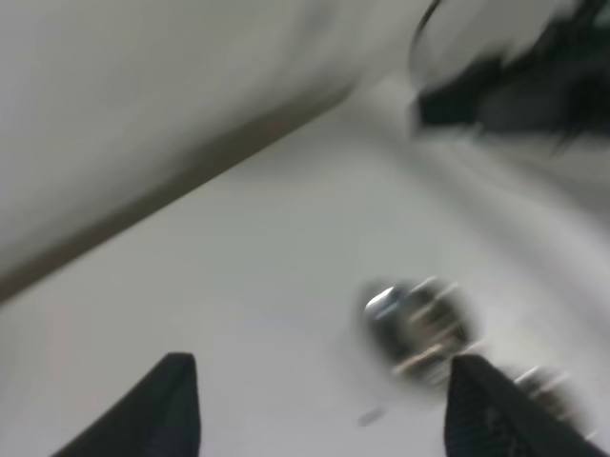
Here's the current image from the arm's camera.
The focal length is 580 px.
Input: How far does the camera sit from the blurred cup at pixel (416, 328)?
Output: Looks like 0.525 metres.
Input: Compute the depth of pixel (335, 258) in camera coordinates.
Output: Estimated at 0.527 metres.
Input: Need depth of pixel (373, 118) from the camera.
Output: I'd say 0.734 metres.
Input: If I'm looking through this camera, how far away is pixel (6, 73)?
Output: Roughly 0.286 metres from the viewpoint.
